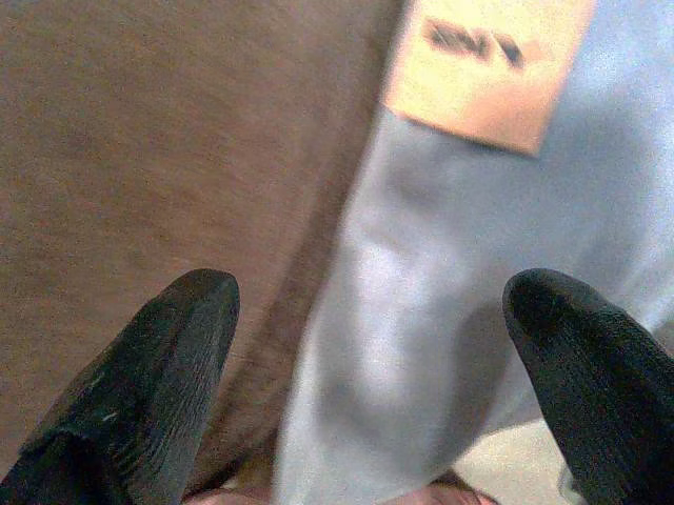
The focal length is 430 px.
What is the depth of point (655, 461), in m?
0.06
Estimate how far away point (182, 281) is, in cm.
9.2
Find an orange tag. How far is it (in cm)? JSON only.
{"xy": [490, 68], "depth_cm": 11.2}
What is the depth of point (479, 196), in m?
0.12
